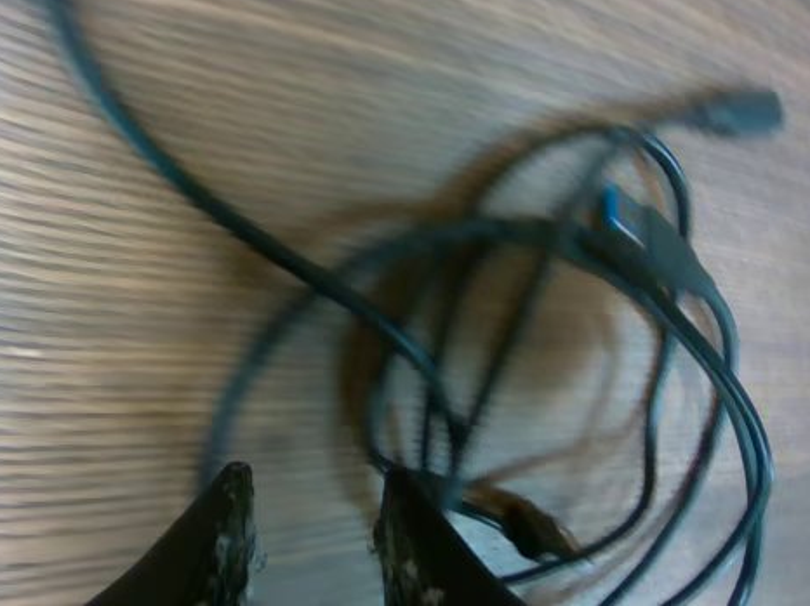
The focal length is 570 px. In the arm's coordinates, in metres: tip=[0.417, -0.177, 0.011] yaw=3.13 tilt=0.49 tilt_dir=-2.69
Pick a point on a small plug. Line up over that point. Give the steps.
Small plug: pixel (737, 113)
Spot straight below the gripper: (271, 435)
Error right in the picture ~ 0.134 m
Error up in the picture ~ 0.068 m
Picture right, in the arm's axes = (cos(yaw), sin(yaw)) = (cos(3.13), sin(3.13)) = (-1.000, 0.012)
Picture up, in the arm's axes = (-sin(yaw), cos(yaw)) = (-0.012, -1.000)
Move = error right * picture right + error up * picture up = 0.134 * (-1.000, 0.012) + 0.068 * (-0.012, -1.000) = (-0.135, -0.066) m
New position = tip + move = (0.417, -0.177) + (-0.135, -0.066) = (0.282, -0.243) m
Length of the move = sqrt((-0.135)**2 + (-0.066)**2) = 0.150 m
Lined up before moving (within 0.02 m)? 0.150 >= 0.02, so no
